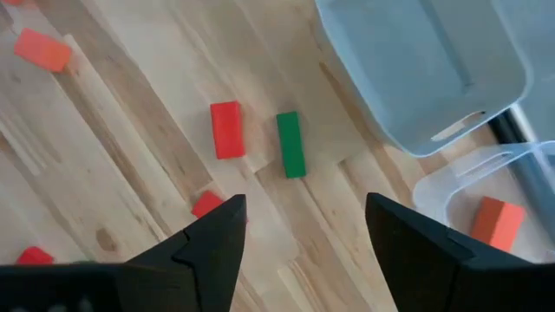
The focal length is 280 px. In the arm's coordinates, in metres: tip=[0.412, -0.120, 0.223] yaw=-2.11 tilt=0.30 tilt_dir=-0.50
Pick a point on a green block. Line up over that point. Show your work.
Green block: pixel (288, 120)
Where the gripper would land: (295, 161)
Offset right in the picture ≈ -0.008 m
Offset up in the picture ≈ 0.048 m
Picture right, in the arm's axes = (cos(yaw), sin(yaw)) = (cos(-2.11), sin(-2.11)) = (-0.513, -0.858)
Picture up, in the arm's axes = (-sin(yaw), cos(yaw)) = (0.858, -0.513)
Move = offset right · picture right + offset up · picture up = -0.008 · (-0.513, -0.858) + 0.048 · (0.858, -0.513) = (0.045, -0.018) m
Target = tip + move = (0.412, -0.120) + (0.045, -0.018) = (0.457, -0.138) m
Distance to move = √(0.045² + (-0.018)²) = 0.048 m
Lined up before the move (within 0.02 m)? 0.048 ≥ 0.02, so no
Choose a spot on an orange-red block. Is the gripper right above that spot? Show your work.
Orange-red block: pixel (226, 124)
Where the gripper would land: (295, 161)
Offset right in the picture ≈ -0.075 m
Offset up in the picture ≈ 0.041 m
Picture right, in the arm's axes = (cos(yaw), sin(yaw)) = (cos(-2.11), sin(-2.11)) = (-0.513, -0.858)
Picture up, in the arm's axes = (-sin(yaw), cos(yaw)) = (0.858, -0.513)
Move = offset right · picture right + offset up · picture up = -0.075 · (-0.513, -0.858) + 0.041 · (0.858, -0.513) = (0.074, 0.043) m
Target = tip + move = (0.412, -0.120) + (0.074, 0.043) = (0.486, -0.077) m
Distance to move = √(0.074² + 0.043²) = 0.086 m
Lined up (within 0.02 m)? 0.086 ≥ 0.02, so no
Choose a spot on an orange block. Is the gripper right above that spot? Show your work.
Orange block: pixel (499, 217)
Where the gripper would land: (295, 161)
Offset right in the picture ≈ 0.236 m
Offset up in the picture ≈ -0.065 m
Picture right, in the arm's axes = (cos(yaw), sin(yaw)) = (cos(-2.11), sin(-2.11)) = (-0.513, -0.858)
Picture up, in the arm's axes = (-sin(yaw), cos(yaw)) = (0.858, -0.513)
Move = offset right · picture right + offset up · picture up = 0.236 · (-0.513, -0.858) + (-0.065) · (0.858, -0.513) = (-0.177, -0.169) m
Target = tip + move = (0.412, -0.120) + (-0.177, -0.169) = (0.235, -0.289) m
Distance to move = √((-0.177)² + (-0.169)²) = 0.245 m
Lined up (within 0.02 m)? 0.245 ≥ 0.02, so no
